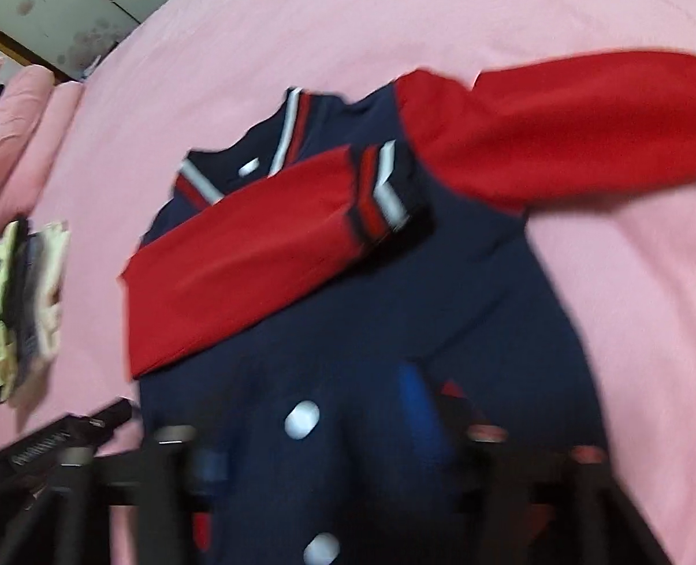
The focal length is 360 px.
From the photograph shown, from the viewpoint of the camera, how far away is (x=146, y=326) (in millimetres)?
277

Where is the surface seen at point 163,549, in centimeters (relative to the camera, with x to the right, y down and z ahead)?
(-3.1, 4.8, 4.2)

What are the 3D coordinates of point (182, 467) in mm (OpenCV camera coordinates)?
(-37, 44, 67)

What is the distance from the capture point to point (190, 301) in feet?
0.848

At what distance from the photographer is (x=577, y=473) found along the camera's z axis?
0.195ft

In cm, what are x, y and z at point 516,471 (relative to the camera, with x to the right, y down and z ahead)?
(3.8, 4.2, 6.4)

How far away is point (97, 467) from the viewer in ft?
0.205

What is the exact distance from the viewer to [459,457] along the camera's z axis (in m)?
0.073

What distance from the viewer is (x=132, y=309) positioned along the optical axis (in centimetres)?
29.3

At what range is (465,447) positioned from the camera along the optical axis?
74 millimetres

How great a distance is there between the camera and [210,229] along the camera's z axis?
269mm

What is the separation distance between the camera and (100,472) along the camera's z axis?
61mm
